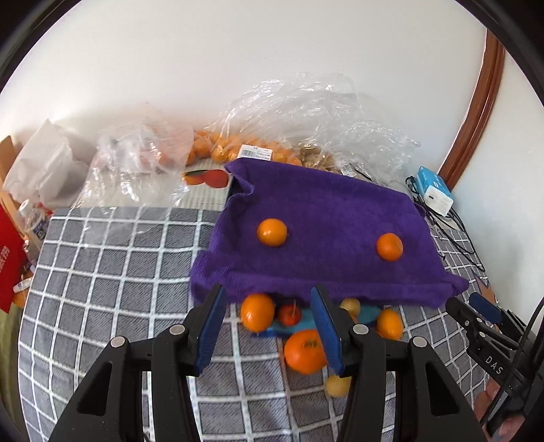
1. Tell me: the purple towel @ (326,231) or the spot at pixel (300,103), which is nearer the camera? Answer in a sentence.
Pretty sure it's the purple towel @ (326,231).
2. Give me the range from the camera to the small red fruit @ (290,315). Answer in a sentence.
The camera is 18.5 centimeters from the small red fruit @ (290,315).
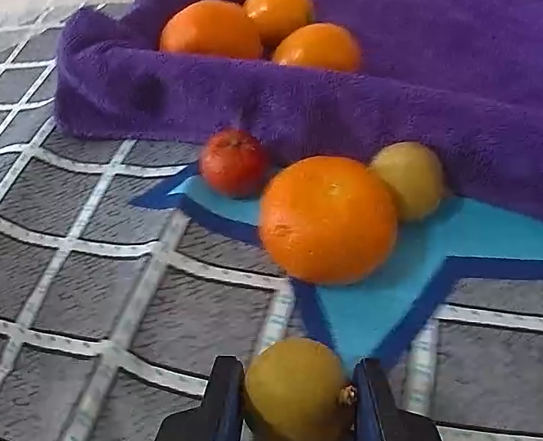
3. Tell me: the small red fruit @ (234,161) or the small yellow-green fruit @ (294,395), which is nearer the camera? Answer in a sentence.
Pretty sure it's the small yellow-green fruit.
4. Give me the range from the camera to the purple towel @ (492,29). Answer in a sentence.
The camera is 23.7 centimeters from the purple towel @ (492,29).
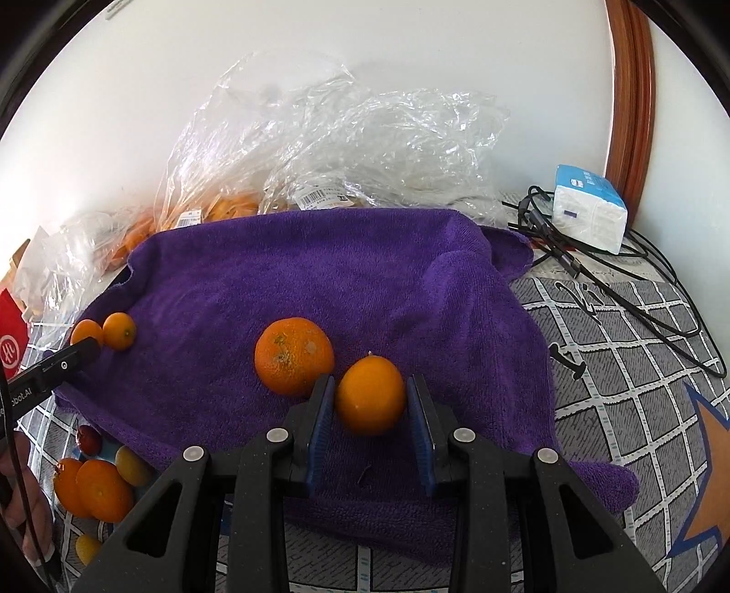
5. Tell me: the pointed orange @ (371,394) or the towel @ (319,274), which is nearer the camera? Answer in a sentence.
Pretty sure it's the pointed orange.
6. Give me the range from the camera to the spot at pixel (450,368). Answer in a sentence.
The camera is 13.6 centimeters from the spot at pixel (450,368).
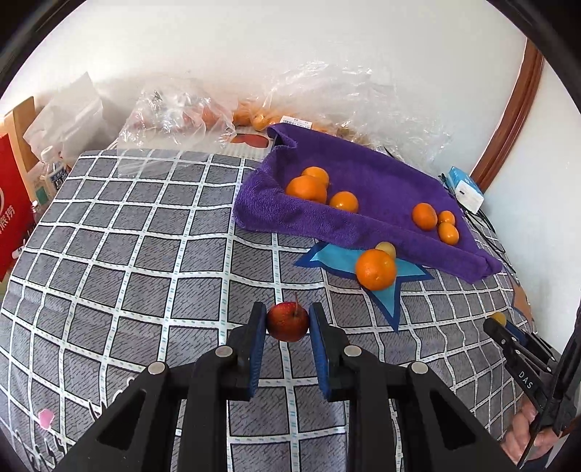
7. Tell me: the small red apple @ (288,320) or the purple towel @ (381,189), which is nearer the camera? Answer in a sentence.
Pretty sure it's the small red apple.
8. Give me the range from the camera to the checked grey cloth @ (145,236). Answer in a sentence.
The camera is 17.2 centimeters from the checked grey cloth @ (145,236).
